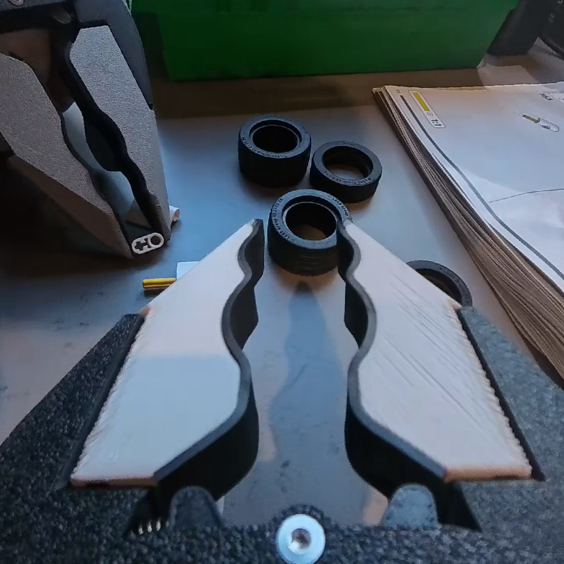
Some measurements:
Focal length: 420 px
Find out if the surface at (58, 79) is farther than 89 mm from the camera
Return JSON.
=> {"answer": true}
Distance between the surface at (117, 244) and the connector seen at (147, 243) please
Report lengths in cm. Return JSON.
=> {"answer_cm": 1.4}
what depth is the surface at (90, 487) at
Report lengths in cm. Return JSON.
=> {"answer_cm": 6.4}
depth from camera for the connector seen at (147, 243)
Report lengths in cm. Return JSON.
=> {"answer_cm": 21.5}
